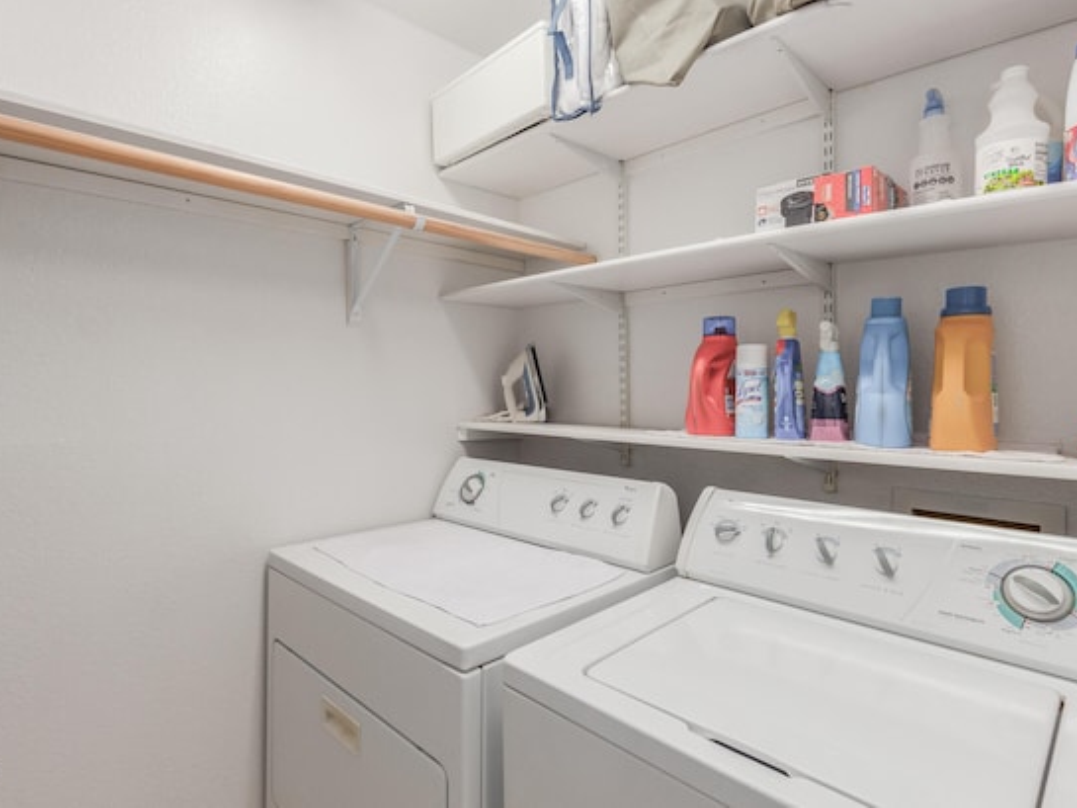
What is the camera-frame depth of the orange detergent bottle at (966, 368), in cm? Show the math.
Opposite edges: (962, 286), (962, 452)
True span across the view ≈ 32.5 cm
Span in pixels = 452 − 286 = 166 px
Focal length ≈ 570 px
Distance from the camera = focal length × true span / span in pixels = 570 × 32.5 / 166 = 111.6 cm
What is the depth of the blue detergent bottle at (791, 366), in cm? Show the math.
Opposite edges: (786, 308), (789, 439)
True span across the view ≈ 31.3 cm
Span in pixels = √((789 − 786)² + (439 − 308)²) = 131 px
Distance from the camera = focal length × true span / span in pixels = 570 × 31.3 / 131 = 136.2 cm
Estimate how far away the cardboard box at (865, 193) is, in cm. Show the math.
Opposite edges: (813, 209), (907, 194)
True span across the view ≈ 19.5 cm
Span in pixels = √((907 − 813)² + (209 − 194)²) = 95 px
Distance from the camera = focal length × true span / span in pixels = 570 × 19.5 / 95 = 117.0 cm
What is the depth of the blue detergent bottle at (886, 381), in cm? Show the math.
Opposite edges: (882, 297), (882, 448)
True span across the view ≈ 31.8 cm
Span in pixels = 448 − 297 = 151 px
Distance from the camera = focal length × true span / span in pixels = 570 × 31.8 / 151 = 120.0 cm
